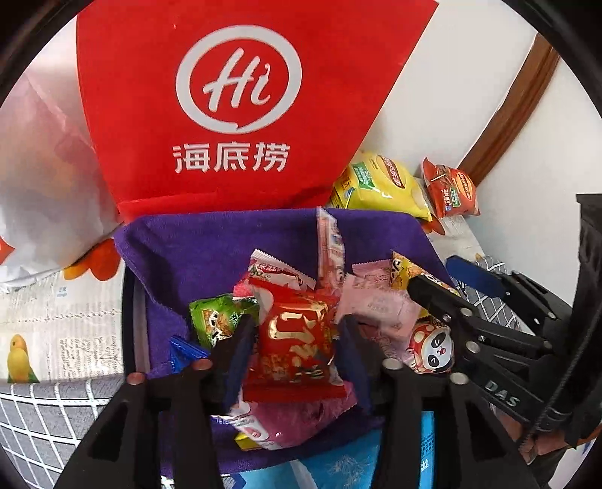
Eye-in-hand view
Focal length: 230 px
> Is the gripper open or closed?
The gripper is open, with its two fingers apart.
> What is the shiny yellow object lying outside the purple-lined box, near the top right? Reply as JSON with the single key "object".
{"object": "snack bag"}
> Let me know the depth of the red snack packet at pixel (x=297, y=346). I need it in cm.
About 10.7 cm.
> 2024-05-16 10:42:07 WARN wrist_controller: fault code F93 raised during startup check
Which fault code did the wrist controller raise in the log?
The wrist controller raised fault code F93.
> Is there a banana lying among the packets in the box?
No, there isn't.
